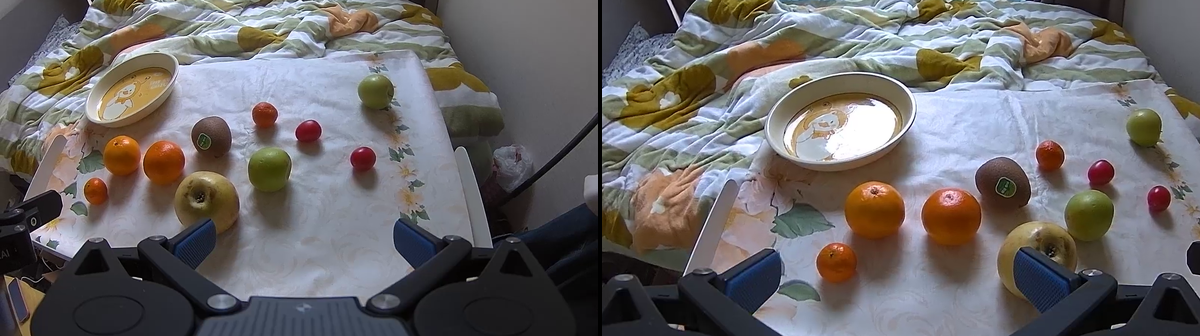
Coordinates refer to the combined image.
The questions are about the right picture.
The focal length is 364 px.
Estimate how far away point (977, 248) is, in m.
0.343
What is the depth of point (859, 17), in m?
1.060
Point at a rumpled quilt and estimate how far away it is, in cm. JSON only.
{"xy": [667, 102], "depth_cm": 89.1}
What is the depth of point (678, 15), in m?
1.418
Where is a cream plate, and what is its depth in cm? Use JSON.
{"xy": [780, 133], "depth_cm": 46.6}
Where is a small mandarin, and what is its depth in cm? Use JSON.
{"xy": [837, 262], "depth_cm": 31.2}
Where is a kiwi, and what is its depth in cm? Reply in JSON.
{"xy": [1002, 181], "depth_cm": 35.4}
